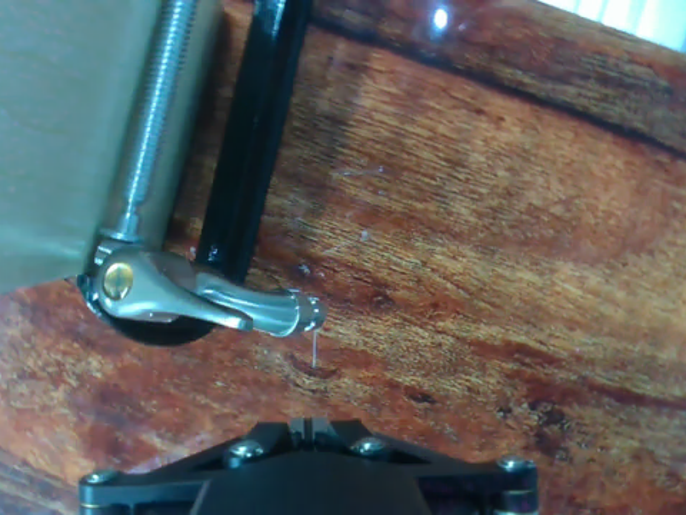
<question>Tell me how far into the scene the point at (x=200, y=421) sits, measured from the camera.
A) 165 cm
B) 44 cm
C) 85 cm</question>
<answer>B) 44 cm</answer>
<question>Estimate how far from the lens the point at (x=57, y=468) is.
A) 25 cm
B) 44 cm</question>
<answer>B) 44 cm</answer>
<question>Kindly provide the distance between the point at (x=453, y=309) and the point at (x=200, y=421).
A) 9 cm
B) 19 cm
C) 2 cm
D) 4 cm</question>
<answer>B) 19 cm</answer>
